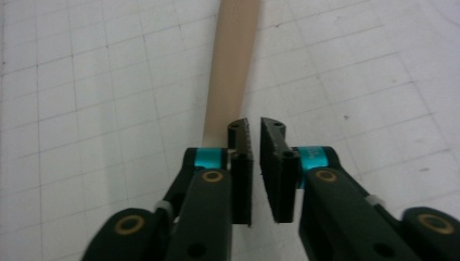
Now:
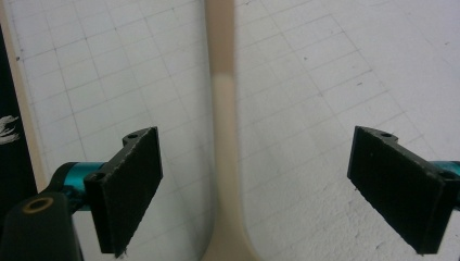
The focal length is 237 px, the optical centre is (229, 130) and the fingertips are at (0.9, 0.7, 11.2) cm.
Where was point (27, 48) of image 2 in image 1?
[10, 62]
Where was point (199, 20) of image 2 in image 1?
[208, 44]
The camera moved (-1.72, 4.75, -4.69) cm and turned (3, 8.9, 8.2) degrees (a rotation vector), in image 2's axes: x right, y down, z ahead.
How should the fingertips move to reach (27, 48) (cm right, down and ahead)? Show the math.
In image 1: (10, 62)
Lens distortion: small
With the camera's turn undone = (10, 62) rotated by (-3, -8.9, -8.2) degrees = (-76, 104)
Shift in x = -76 − 27 = -103 px
Pixels from centre = -76 − 229 = -305 px
Depth = (focal length × move right − pixels from centre × move ahead) / shift = (237 × (-1.72) − (-305) × (-4.69)) / (-103) = (-407.64 − 1430.45) / (-103) = -1838.09 / (-103) = 17.8 cm
Right of the camera ≈ -15.4 cm
Down from the camera ≈ -6.2 cm
Offset = (right, down, depth) − fingertips = (-15.4, -6.2, 17.8) − (0.9, 0.7, 11.2) = (-16.3, -6.9, 6.6) cm
Is that point where the fingertips would close? no
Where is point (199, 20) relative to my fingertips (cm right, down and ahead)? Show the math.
In image 1: (208, 44)
Lens distortion: small
With the camera's turn undone = (208, 44) rotated by (-3, -8.9, -8.2) degrees = (159, 62)
Shift in y = 62 − 20 = 42 px
Pixels from centre = 62 − 130 = -68 px
Depth = (focal length × move down − pixels from centre × move ahead) / shift = (237 × 4.75 − (-68) × (-4.69)) / 42 = (1125.75 − 318.92) / 42 = 806.83 / 42 = 19.2 cm
Right of the camera = (x − centre x) × depth / focal length = (199 − 229) × 19.2 / 237 = -2.4 cm
Down from the camera = (y − centre y) × depth / focal length = (20 − 130) × 19.2 / 237 = -8.9 cm
Offset = (right, down, depth) − fingertips = (-2.4, -8.9, 19.2) − (0.9, 0.7, 11.2) = (-3.3, -9.6, 8.0) cm
Is that point where the fingertips would close? no
